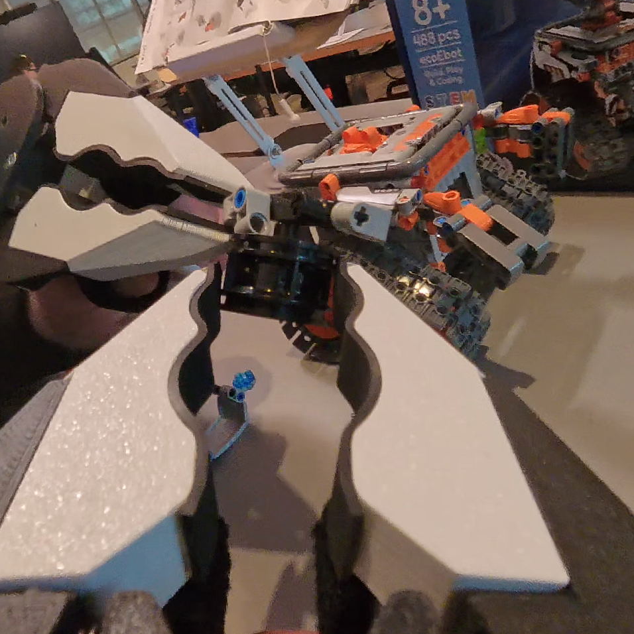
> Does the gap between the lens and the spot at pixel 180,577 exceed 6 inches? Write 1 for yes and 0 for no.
0
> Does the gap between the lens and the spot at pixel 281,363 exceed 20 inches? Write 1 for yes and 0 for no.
0
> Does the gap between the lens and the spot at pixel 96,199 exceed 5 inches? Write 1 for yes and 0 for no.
1
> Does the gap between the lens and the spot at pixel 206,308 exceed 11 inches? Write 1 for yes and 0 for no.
0
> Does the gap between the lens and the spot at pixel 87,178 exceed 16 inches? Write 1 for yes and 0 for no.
0
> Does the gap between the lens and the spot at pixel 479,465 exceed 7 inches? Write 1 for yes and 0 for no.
0
